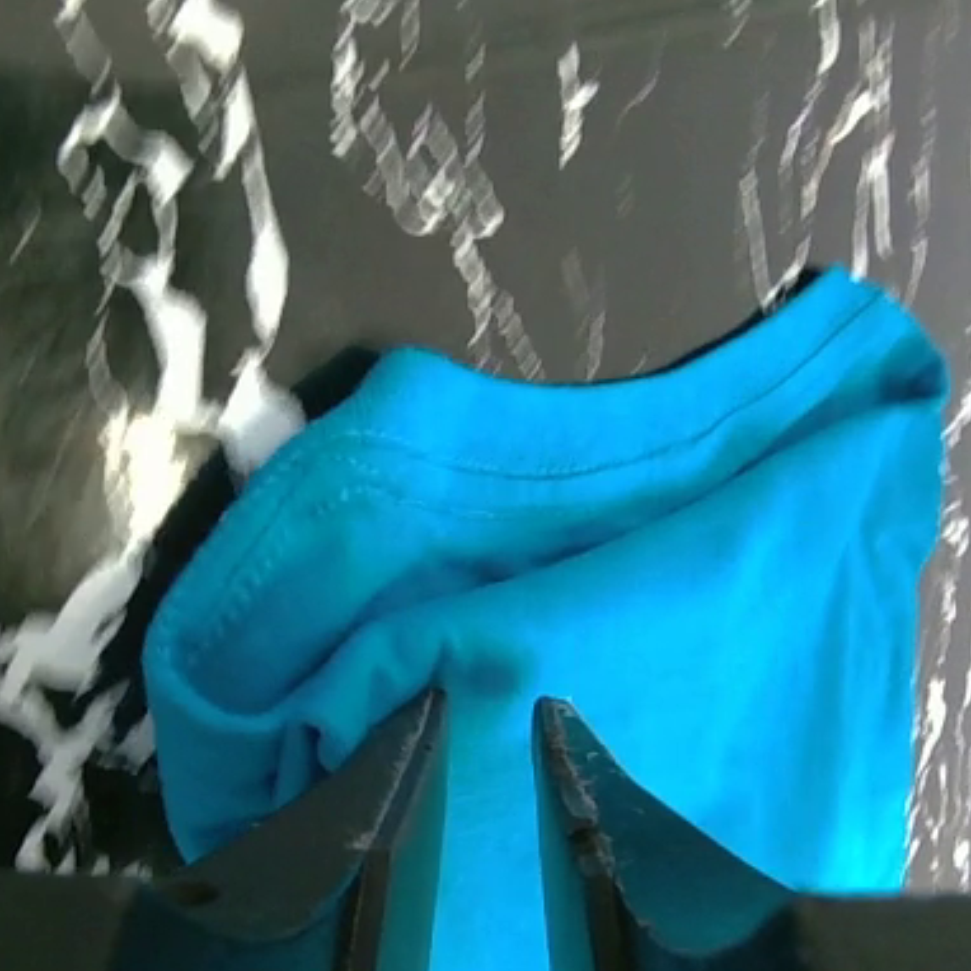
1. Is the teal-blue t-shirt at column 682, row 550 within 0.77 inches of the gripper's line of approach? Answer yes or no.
no
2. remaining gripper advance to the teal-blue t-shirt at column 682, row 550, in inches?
Approx. 1.8 inches.
